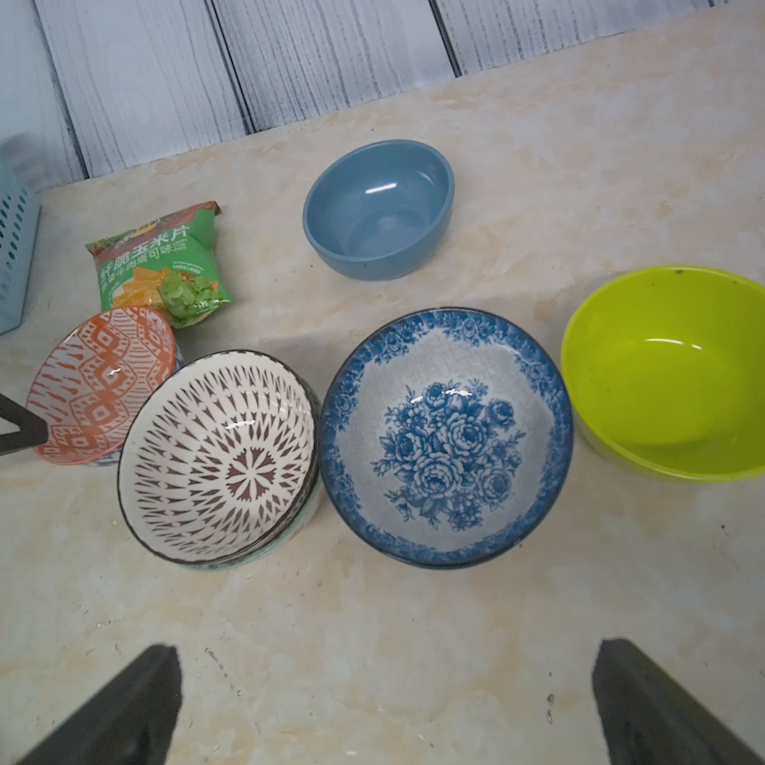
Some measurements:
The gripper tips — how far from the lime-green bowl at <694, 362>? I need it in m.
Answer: Something like 0.241 m.
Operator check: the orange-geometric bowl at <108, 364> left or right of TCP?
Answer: Confirmed: left.
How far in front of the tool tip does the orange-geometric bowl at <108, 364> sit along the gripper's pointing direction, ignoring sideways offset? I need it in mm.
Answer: 233 mm along the approach axis.
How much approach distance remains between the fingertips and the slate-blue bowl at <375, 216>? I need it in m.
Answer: 0.316 m more.
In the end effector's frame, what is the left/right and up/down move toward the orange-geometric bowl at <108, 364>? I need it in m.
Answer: It's 0.206 m left and 0.033 m down.
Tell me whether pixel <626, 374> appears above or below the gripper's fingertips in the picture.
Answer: In the picture, pixel <626, 374> is above the gripper's fingertips.
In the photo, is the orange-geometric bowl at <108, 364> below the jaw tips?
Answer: No.
